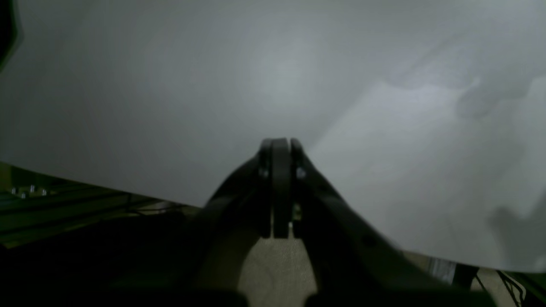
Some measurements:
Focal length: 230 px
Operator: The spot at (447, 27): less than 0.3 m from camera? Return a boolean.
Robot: True
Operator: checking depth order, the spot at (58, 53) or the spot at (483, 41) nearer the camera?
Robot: The spot at (483, 41).
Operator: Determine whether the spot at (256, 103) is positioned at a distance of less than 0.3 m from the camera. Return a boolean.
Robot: True
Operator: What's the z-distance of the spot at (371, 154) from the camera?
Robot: 0.164 m.
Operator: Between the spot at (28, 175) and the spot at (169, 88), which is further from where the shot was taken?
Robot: The spot at (28, 175).
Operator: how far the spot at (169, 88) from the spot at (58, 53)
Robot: 0.169 m.
